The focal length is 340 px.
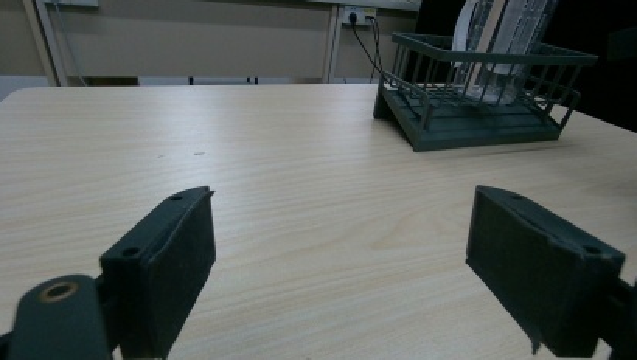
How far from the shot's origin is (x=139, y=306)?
6.5cm

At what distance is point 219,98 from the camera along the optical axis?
0.433 meters

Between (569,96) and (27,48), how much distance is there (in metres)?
1.654

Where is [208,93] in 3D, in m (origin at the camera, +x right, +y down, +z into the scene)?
(-0.145, -0.114, 0.443)

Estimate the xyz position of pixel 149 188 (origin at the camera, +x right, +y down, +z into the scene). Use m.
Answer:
(-0.128, 0.006, 0.254)

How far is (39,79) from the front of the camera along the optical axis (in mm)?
1214

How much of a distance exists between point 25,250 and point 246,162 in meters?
0.163

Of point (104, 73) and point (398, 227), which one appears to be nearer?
point (398, 227)

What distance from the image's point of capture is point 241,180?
0.276 metres

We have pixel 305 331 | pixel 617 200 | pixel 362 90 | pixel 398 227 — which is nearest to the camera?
pixel 305 331

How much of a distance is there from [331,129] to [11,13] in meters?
1.327

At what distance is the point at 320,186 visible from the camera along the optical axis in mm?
283

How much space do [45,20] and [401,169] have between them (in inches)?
54.78

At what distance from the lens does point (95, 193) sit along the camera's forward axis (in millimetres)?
241

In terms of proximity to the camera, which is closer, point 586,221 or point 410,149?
point 586,221

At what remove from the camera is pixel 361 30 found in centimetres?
170.0

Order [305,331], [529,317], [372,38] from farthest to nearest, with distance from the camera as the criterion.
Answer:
[372,38], [305,331], [529,317]

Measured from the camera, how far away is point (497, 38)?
1.179 ft

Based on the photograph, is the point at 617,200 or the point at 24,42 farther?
the point at 24,42

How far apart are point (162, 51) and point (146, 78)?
17.1 centimetres

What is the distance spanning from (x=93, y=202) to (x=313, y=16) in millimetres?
1511

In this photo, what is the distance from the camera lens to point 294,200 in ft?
0.857

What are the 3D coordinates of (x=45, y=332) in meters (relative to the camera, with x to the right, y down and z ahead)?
(-0.041, 0.023, 0.050)
